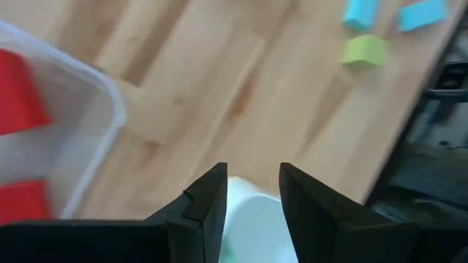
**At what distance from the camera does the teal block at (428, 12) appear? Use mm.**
Around 297 millimeters

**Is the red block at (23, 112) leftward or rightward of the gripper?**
Left

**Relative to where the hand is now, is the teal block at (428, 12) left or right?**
Right

